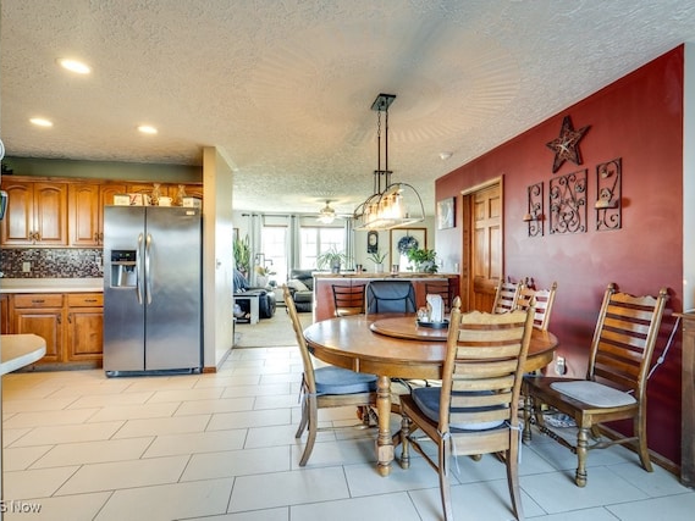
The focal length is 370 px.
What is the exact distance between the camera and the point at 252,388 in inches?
139

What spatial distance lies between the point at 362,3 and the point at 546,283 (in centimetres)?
262

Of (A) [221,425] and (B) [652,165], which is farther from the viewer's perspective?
(A) [221,425]

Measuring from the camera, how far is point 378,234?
10.2 metres

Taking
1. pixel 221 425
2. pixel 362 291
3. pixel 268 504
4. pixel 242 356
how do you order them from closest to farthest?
pixel 268 504, pixel 221 425, pixel 362 291, pixel 242 356

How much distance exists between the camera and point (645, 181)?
2230mm

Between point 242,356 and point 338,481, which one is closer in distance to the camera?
point 338,481

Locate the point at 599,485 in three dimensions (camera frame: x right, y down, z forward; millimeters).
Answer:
(1353, 1206, 1921)

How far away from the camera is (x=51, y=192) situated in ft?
14.4

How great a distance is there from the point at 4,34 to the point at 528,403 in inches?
150

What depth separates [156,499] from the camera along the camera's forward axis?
6.26 feet

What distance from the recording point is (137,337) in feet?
13.0

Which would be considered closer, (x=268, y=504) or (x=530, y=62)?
(x=268, y=504)

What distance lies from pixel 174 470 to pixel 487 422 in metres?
1.77

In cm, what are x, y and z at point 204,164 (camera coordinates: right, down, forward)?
(-154, -105, 409)

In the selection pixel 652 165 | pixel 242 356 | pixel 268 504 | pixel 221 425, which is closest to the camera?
pixel 268 504

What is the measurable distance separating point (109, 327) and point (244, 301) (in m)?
3.31

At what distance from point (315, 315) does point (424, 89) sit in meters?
3.14

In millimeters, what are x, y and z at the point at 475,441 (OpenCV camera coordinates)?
(593, 832, 1673)

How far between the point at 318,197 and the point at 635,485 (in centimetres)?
629

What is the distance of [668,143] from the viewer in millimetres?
2078

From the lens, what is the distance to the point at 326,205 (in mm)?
7739

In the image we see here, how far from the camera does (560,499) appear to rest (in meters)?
1.80
